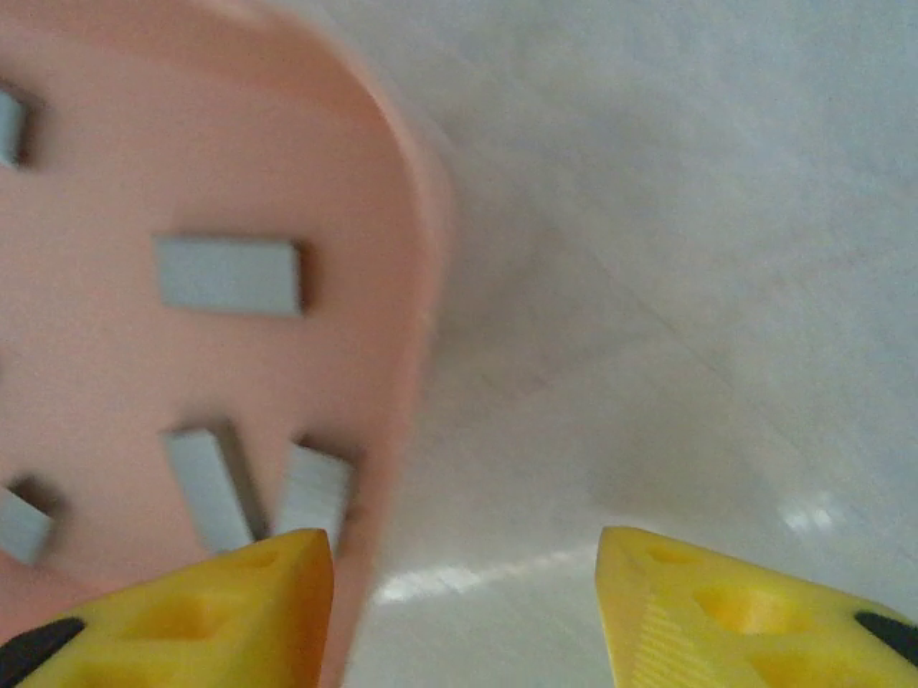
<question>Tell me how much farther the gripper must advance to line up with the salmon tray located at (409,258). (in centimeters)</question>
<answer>2.3 centimeters</answer>
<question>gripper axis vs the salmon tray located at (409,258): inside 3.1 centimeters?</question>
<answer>no</answer>
